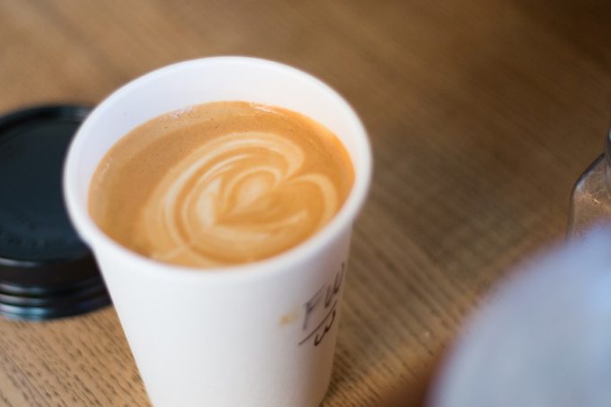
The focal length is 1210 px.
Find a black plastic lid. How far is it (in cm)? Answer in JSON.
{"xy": [14, 218], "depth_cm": 43.4}
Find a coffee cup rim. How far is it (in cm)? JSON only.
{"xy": [239, 269], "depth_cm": 30.6}
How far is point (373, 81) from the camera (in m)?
0.503
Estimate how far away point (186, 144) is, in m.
0.374
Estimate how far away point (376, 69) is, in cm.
50.8
